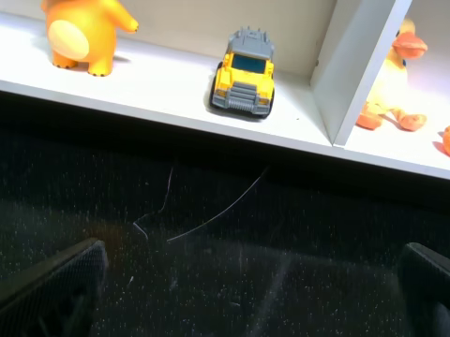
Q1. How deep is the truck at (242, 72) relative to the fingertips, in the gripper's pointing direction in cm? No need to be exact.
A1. About 22 cm, forward only.

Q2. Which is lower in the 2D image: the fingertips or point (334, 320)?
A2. Point (334, 320) is lower in the 2D image.

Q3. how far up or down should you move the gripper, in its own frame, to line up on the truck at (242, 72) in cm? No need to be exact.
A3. A correction of 3 cm up.

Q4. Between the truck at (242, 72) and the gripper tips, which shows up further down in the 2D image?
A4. In the 2D image, the gripper tips appear further down.

